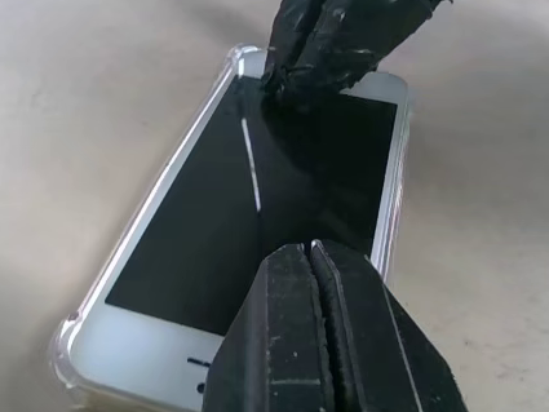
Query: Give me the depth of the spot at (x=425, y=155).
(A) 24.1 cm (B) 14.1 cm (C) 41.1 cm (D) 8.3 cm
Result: (B)
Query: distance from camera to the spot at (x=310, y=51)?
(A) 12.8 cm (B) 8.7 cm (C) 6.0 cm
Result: (A)
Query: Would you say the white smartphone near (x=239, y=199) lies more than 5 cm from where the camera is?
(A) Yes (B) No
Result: (A)
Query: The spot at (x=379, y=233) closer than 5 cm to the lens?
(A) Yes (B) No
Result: (B)
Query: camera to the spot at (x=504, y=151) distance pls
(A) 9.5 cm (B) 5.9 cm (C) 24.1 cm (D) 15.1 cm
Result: (D)
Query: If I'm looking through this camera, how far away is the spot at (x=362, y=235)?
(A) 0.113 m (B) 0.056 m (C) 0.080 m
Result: (A)
